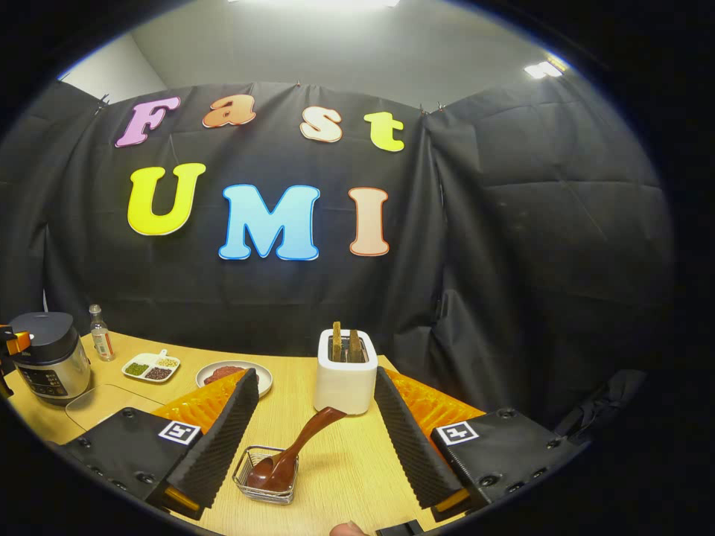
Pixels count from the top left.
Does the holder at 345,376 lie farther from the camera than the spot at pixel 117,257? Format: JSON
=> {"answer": false}
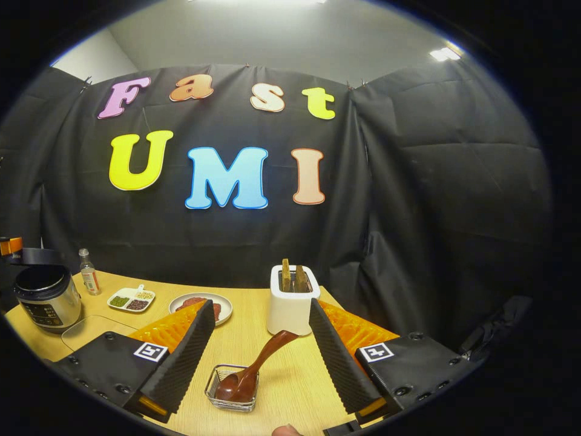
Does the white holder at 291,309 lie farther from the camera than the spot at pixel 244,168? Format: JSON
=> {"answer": false}
